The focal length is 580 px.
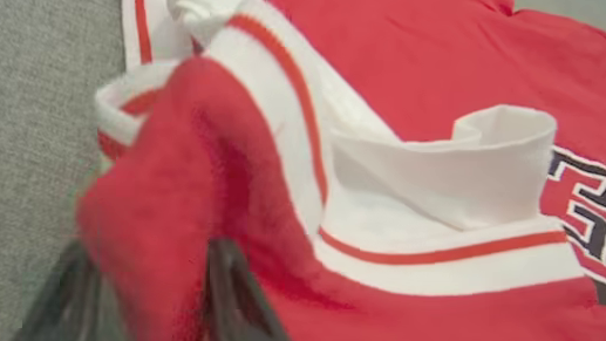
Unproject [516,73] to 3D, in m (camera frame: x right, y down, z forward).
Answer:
(0.085, -0.039, 0.272)

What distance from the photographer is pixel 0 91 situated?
0.431 ft

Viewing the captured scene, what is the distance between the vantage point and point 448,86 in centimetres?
23.9

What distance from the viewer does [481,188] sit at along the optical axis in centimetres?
18.8

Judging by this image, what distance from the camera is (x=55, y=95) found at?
140 mm

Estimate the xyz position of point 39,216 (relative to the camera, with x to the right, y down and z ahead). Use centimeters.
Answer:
(-5.9, 1.0, 12.1)

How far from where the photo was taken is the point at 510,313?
0.184 meters

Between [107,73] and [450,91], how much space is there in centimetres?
13.4

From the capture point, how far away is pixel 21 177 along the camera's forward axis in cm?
12.3

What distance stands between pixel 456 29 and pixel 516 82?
0.032 metres

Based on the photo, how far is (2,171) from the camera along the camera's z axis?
12.1cm

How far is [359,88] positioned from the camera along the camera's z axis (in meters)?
0.210

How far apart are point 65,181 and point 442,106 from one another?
0.147 m

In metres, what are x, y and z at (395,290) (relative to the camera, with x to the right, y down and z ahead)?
(0.024, 0.032, 0.162)

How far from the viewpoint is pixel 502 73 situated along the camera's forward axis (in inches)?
10.42
